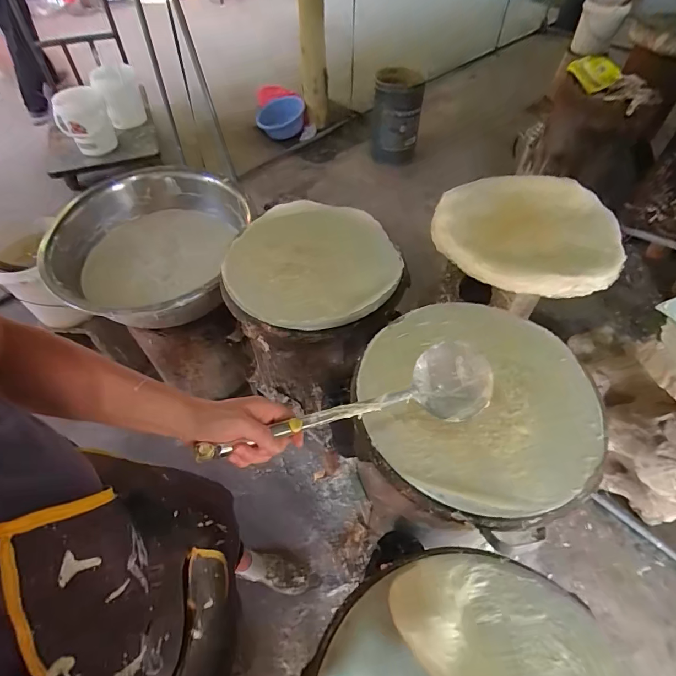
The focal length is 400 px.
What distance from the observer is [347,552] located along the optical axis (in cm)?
125.7

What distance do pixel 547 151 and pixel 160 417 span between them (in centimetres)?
232.4

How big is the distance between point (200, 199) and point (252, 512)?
1.04 metres

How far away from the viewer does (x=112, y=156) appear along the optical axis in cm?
242.2

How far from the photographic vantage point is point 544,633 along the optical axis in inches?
18.84

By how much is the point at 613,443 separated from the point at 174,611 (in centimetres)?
129.7

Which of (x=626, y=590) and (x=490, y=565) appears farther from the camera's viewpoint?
(x=626, y=590)

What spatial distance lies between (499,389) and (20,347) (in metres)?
0.65

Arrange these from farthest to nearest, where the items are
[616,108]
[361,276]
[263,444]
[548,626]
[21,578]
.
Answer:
[616,108], [361,276], [548,626], [263,444], [21,578]

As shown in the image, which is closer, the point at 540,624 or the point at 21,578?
the point at 21,578

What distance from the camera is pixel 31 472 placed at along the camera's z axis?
0.772 feet

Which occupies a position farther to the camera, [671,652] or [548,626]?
[671,652]

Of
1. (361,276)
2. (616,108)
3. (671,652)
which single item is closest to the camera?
(361,276)

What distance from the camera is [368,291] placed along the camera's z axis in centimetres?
84.6

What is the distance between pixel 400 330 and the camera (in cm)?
76.3

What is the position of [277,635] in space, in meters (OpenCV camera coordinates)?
(-0.174, 0.861, 1.126)

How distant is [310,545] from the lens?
127.7cm

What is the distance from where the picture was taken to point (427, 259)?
2107mm

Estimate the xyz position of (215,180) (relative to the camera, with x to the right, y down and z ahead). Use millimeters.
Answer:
(-370, -475, 1228)

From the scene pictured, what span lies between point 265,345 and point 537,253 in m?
0.63

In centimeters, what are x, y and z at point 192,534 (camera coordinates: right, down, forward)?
(-18.3, 24.5, 48.9)

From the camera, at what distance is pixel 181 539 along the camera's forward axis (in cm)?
46.2

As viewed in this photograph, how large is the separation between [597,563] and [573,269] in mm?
994
